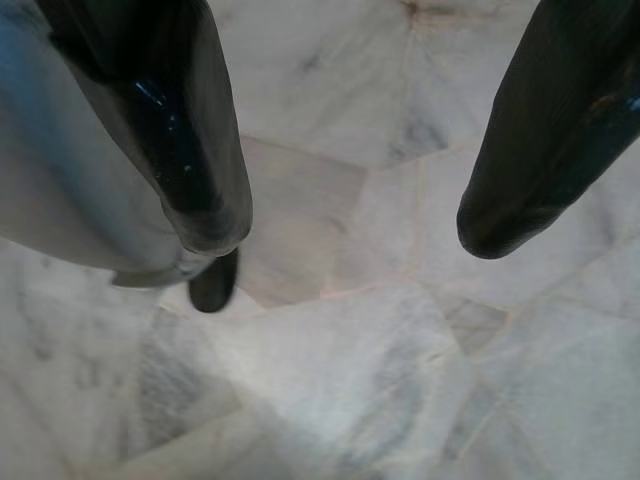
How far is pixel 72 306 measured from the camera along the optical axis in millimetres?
563

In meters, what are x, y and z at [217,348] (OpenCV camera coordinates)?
(-0.154, 0.154, 0.578)

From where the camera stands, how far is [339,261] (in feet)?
1.992

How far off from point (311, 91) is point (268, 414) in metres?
0.498

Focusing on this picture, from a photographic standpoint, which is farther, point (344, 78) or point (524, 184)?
point (344, 78)

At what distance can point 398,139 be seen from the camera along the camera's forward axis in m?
0.635

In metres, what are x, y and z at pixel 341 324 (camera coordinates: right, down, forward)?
(0.028, 0.122, 0.599)

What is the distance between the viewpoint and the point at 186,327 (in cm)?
57.6

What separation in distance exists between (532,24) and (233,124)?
61mm

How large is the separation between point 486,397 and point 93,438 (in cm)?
58.2

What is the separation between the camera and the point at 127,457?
550 mm

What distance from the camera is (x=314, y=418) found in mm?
582

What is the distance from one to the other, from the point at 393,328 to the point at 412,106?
1.179 feet

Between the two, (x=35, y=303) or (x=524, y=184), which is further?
(x=35, y=303)

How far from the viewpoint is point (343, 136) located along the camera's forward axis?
0.624 meters

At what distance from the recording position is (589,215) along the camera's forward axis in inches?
26.15

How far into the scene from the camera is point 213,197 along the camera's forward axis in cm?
6.9

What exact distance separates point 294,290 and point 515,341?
0.363 m

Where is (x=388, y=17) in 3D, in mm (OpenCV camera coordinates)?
(111, -381, 659)

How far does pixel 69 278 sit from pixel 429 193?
21.95 inches

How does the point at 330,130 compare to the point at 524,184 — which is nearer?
the point at 524,184
